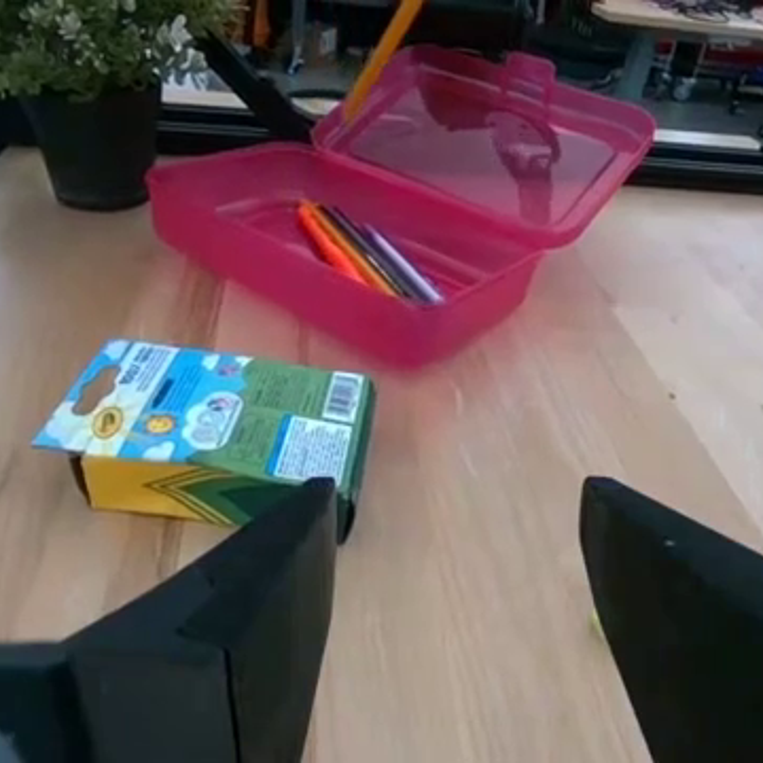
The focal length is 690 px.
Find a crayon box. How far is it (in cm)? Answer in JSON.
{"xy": [191, 431], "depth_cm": 25.5}
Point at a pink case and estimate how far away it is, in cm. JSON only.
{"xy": [480, 162], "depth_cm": 46.0}
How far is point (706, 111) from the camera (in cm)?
377.6
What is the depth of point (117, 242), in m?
0.426
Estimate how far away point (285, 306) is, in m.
0.380
